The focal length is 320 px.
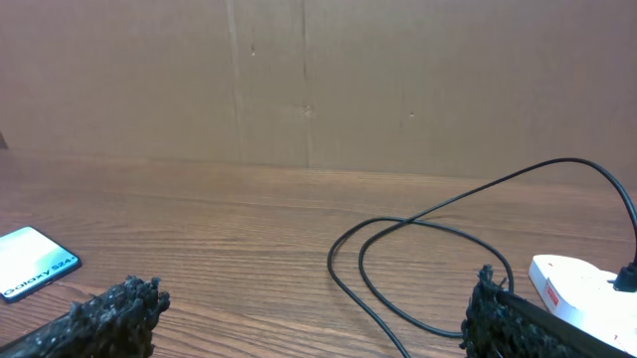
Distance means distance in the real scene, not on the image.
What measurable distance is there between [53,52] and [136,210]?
45.8 cm

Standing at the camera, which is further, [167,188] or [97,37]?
[97,37]

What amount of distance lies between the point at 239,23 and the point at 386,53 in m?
0.27

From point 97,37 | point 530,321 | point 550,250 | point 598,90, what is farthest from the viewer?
point 97,37

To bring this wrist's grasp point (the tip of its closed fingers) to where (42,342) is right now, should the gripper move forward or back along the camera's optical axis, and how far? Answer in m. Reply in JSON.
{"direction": "back", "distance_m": 0.038}

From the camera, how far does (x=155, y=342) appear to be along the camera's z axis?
29.7 centimetres

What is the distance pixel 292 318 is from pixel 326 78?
418mm

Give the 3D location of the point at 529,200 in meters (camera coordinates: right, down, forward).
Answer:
(0.341, 0.037, 0.513)

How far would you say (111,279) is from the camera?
1.234 feet

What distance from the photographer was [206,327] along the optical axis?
1.021 ft

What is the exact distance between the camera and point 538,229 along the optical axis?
43.8 cm

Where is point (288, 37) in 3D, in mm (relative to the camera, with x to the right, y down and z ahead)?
(-49, -249, 572)

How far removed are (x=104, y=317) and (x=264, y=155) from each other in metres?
0.61

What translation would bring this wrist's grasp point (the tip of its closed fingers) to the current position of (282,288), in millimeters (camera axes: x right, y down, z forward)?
(-37, 88, 260)

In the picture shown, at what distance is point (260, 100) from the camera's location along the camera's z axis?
630 mm

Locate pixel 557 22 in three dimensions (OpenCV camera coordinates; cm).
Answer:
(35.7, -22.9, 47.2)

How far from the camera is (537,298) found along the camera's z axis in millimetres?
328

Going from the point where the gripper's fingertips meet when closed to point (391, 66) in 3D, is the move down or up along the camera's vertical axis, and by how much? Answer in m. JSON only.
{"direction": "up", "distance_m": 0.226}

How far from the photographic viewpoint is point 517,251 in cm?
39.8

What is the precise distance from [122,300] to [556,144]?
0.65 m

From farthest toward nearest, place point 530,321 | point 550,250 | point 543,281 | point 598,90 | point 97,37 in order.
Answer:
1. point 97,37
2. point 598,90
3. point 550,250
4. point 543,281
5. point 530,321

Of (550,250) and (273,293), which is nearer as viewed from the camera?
(273,293)

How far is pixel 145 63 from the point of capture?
654 millimetres

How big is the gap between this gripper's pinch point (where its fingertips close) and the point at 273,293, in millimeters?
274

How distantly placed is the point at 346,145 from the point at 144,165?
0.44m

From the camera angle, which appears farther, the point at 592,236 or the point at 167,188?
the point at 167,188

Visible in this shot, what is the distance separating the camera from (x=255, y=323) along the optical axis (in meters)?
0.31
